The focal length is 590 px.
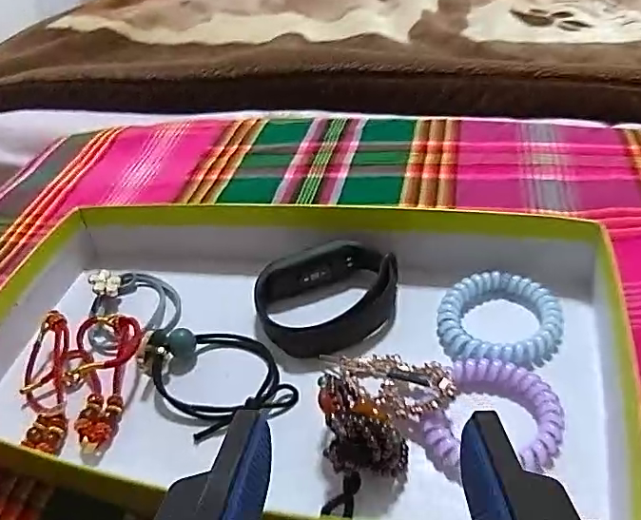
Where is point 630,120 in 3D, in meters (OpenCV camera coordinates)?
(0.270, -0.126, 0.455)

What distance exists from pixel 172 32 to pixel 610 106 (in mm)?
629

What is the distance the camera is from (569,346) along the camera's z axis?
0.226 m

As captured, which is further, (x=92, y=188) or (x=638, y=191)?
(x=92, y=188)

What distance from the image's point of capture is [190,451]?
212 millimetres

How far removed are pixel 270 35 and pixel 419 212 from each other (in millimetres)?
614

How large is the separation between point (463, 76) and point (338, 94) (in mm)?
118

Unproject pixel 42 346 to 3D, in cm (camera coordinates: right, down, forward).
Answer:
(-14.1, 4.2, 27.1)

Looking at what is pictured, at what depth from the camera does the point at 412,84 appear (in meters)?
0.517

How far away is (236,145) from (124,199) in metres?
0.088

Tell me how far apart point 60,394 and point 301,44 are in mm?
604

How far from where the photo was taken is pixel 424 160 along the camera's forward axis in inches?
14.15

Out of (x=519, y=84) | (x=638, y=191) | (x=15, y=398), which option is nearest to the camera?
(x=15, y=398)

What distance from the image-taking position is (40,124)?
61.5cm

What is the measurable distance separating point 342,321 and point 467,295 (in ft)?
0.188

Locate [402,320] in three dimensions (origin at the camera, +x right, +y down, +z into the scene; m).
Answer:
(0.036, 0.026, 0.252)

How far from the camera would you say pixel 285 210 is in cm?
28.1

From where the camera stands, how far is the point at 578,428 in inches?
7.66

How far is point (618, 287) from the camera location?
0.204 m

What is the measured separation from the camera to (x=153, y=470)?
20.7cm

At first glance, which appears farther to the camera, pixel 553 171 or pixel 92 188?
pixel 92 188

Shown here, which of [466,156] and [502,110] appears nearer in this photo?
[466,156]

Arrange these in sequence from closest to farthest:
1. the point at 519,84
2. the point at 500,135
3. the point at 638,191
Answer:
the point at 638,191, the point at 500,135, the point at 519,84
